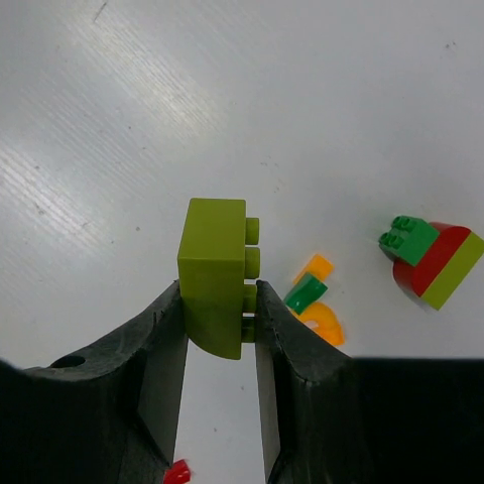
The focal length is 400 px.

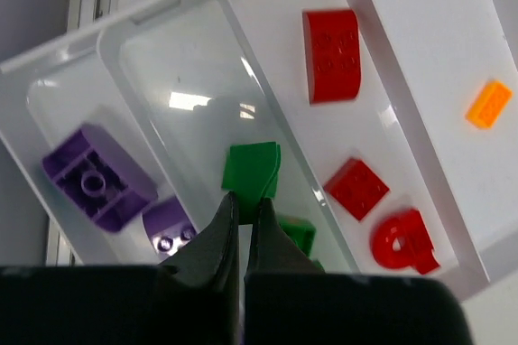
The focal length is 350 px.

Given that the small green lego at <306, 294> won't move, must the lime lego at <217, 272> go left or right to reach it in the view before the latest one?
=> Right.
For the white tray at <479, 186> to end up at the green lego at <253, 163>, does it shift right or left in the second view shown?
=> Left.
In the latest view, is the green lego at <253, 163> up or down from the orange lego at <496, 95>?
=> Down.
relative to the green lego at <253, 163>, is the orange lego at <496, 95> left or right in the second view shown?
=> Right.
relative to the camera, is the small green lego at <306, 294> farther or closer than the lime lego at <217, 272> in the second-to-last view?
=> Farther.
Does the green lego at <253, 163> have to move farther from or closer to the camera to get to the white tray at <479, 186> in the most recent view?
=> Farther.
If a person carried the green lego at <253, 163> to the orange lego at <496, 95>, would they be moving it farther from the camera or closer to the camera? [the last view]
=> Farther.
